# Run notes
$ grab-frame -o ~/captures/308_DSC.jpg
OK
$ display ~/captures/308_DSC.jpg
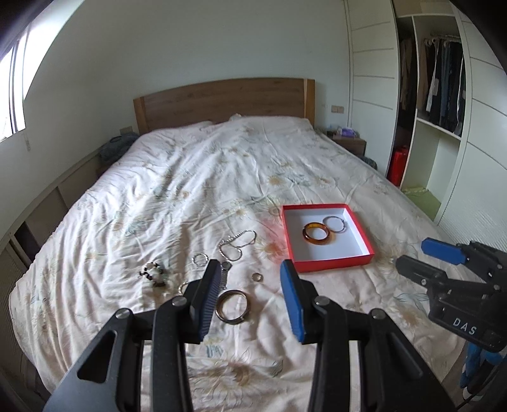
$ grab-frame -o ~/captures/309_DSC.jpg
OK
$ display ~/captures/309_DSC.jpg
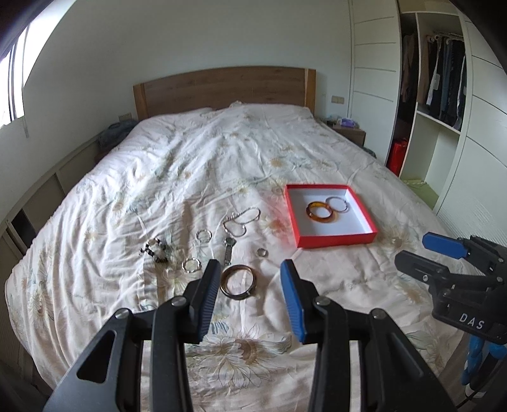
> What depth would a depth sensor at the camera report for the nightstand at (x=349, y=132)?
The depth is 1.683 metres.
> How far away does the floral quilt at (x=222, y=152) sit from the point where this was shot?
0.849 metres from the camera.
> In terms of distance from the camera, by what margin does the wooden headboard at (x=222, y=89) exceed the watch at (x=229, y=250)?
The gap is 1.165 metres.
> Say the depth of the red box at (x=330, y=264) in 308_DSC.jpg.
Maybe 0.397 metres.
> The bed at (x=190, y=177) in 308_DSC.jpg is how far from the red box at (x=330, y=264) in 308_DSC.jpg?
approx 0.683 metres
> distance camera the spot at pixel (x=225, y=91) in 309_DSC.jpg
Roughly 1.617 metres from the viewpoint.
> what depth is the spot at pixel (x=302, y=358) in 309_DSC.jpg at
That's 0.234 metres.
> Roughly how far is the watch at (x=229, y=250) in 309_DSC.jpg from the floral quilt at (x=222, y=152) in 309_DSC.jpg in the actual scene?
Around 0.556 metres, point to point.
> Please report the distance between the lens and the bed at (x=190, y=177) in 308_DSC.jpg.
I'd say 0.836 metres.
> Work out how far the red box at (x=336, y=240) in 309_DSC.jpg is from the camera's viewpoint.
0.402 metres.
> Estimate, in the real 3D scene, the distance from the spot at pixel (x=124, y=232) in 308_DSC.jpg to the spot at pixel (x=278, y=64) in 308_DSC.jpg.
My estimate is 1.962 metres.
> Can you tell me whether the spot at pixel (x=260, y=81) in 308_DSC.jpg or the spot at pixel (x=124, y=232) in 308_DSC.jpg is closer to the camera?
The spot at pixel (x=124, y=232) in 308_DSC.jpg is closer to the camera.
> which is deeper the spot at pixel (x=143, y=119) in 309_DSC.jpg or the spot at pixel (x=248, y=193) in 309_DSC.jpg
The spot at pixel (x=143, y=119) in 309_DSC.jpg, I'd say.
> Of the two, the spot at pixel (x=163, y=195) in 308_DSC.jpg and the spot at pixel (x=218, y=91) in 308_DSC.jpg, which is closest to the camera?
The spot at pixel (x=163, y=195) in 308_DSC.jpg is closest.
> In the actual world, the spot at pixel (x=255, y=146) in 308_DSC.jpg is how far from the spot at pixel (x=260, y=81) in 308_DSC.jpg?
About 0.975 metres, straight-line.
